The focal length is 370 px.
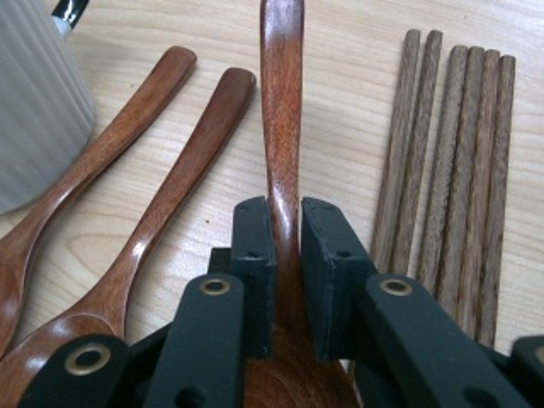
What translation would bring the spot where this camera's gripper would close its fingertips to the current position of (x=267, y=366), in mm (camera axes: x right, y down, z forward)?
(-4, 32, -25)

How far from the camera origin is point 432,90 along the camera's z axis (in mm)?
163

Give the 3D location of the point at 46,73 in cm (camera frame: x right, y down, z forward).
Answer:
(-7.4, -4.3, 11.7)

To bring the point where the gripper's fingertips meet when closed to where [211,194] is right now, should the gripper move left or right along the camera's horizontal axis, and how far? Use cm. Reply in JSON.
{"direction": "left", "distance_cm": 2.7}

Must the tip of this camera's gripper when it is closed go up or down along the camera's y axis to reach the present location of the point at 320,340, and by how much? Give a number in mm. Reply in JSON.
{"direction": "down", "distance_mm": 23}

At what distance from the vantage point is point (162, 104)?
0.161 m

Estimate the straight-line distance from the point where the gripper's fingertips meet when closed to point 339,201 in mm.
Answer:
40

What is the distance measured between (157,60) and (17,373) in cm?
14.3

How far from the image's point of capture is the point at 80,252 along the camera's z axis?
13.3 cm

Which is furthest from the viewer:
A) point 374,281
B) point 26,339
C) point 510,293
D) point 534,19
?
point 534,19

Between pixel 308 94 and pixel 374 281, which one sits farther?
pixel 308 94

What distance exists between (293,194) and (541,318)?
99mm

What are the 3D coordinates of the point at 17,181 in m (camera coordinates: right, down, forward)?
(-0.090, -0.008, 0.125)

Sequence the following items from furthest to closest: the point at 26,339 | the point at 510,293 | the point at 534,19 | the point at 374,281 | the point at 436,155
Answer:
1. the point at 534,19
2. the point at 436,155
3. the point at 510,293
4. the point at 26,339
5. the point at 374,281

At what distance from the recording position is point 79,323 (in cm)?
11.1

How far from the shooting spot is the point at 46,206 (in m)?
0.128

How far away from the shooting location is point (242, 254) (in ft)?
0.248

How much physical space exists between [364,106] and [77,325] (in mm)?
142

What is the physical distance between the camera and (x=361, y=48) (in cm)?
18.4

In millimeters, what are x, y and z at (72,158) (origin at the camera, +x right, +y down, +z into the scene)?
(-79, -18, 141)

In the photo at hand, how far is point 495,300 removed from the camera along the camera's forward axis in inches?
4.85

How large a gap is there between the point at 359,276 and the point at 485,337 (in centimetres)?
6.9

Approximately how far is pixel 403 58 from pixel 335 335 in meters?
0.144

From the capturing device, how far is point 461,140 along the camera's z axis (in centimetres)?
15.1

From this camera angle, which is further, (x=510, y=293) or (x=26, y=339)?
(x=510, y=293)
